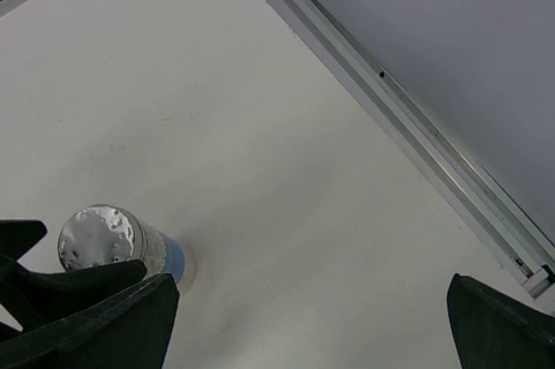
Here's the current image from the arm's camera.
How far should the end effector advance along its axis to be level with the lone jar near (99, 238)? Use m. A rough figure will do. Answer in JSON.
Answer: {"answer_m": 0.11}
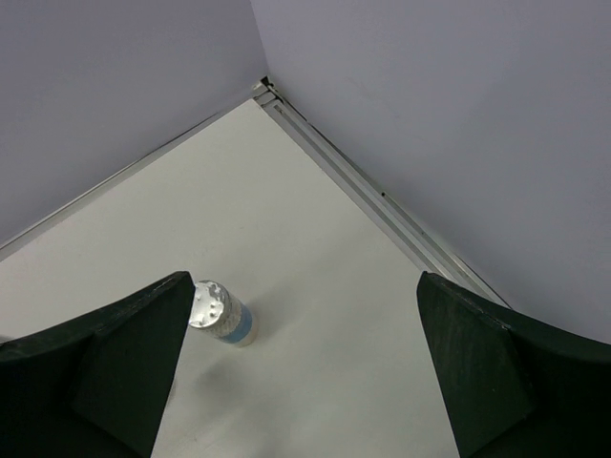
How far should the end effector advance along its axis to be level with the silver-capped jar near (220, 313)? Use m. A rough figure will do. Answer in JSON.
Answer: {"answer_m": 0.12}
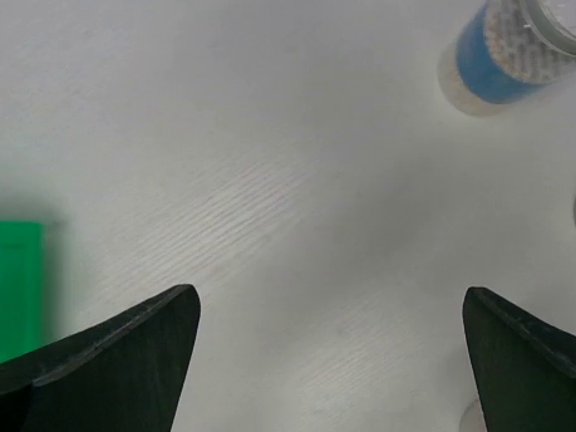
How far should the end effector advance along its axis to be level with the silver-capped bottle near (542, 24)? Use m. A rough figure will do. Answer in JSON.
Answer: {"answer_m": 0.12}
